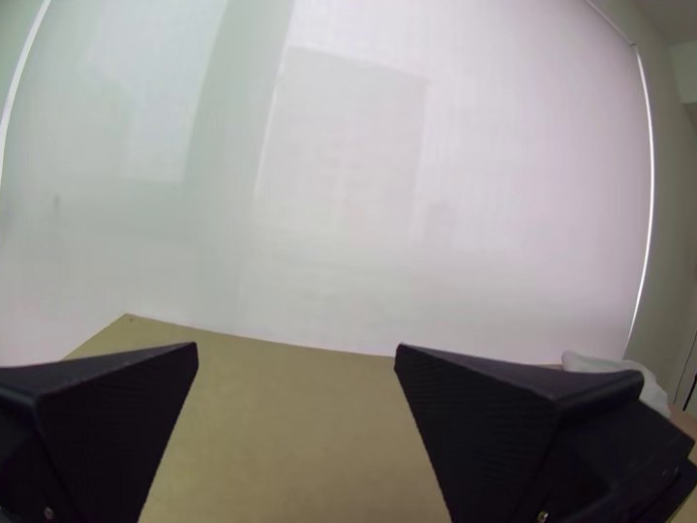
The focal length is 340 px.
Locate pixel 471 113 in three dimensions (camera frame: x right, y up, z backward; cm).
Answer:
(26.2, 29.8, -60.7)

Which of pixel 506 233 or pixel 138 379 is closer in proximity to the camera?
pixel 138 379

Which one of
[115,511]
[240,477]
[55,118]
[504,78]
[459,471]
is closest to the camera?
[115,511]

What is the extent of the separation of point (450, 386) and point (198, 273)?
0.528 metres

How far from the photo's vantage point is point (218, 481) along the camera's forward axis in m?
0.215

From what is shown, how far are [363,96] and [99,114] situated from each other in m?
0.494

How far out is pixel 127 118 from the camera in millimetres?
461

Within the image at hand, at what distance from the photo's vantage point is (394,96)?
0.566 m

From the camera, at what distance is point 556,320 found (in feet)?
2.358

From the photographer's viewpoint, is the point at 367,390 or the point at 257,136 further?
the point at 257,136

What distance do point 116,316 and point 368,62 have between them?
2.181 feet

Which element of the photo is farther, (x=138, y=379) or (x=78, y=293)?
(x=78, y=293)

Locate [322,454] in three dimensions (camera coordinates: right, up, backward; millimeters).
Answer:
(-19, -189, -289)

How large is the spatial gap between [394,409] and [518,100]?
68.5 centimetres

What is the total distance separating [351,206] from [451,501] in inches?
20.78

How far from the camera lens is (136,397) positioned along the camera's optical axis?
60 millimetres

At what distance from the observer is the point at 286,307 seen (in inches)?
22.29

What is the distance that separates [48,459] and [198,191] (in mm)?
542

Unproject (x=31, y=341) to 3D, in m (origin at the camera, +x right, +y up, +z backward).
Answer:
(-0.660, -0.173, -0.452)

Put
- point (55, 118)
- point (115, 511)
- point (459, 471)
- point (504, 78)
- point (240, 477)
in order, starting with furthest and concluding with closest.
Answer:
point (504, 78), point (55, 118), point (240, 477), point (459, 471), point (115, 511)

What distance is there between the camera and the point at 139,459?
0.190ft

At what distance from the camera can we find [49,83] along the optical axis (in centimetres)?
40.2

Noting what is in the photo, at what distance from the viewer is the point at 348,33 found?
0.530 m
